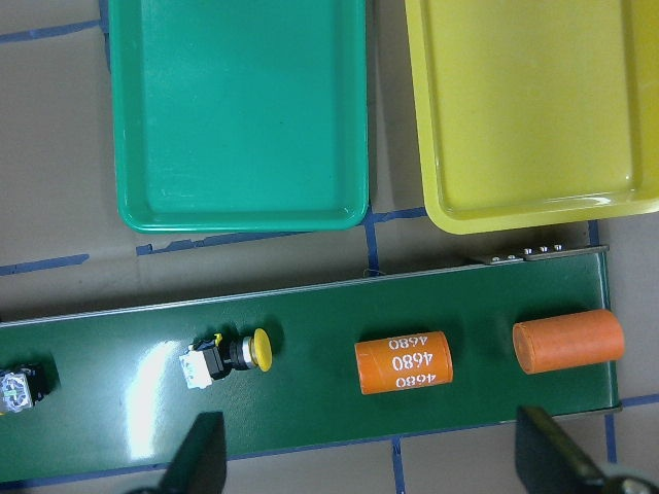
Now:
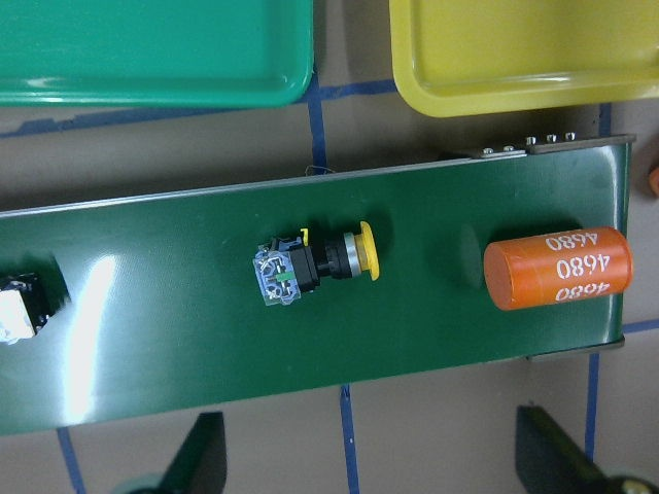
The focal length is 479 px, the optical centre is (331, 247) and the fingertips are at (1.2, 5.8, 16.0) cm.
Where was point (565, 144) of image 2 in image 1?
[554, 253]
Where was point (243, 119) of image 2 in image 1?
[320, 238]
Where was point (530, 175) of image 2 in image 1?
[531, 276]
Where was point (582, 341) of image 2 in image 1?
[592, 404]
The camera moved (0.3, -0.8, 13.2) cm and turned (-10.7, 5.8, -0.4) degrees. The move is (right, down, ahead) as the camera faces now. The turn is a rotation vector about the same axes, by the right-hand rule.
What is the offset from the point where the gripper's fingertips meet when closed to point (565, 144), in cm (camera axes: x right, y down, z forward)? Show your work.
In image 1: (554, 253)
Lens distortion: small
Without the rotation = (554, 253) rotated by (10.7, -5.8, 0.4) degrees = (500, 166)
Parallax in x = 500 - 565 = -65 px
Pixels from centre = 500 - 331 = 169 px
Depth = (focal length * move right - pixels from centre * move ahead) / parallax = (479 * 0.3 - 169 * 13.2) / (-65) = (143.7 - 2230.8) / (-65) = -2087.1 / (-65) = 32.1 cm
Right of the camera = (x - centre x) * depth / focal length = (565 - 331) * 32.1 / 479 = 15.7 cm
Down from the camera = (y - centre y) * depth / focal length = (144 - 247) * 32.1 / 479 = -6.9 cm
Offset = (right, down, depth) - fingertips = (15.7, -6.9, 32.1) - (1.2, 5.8, 16.0) = (14.5, -12.7, 16.1) cm
If I closed now, would that point be between the fingertips? no
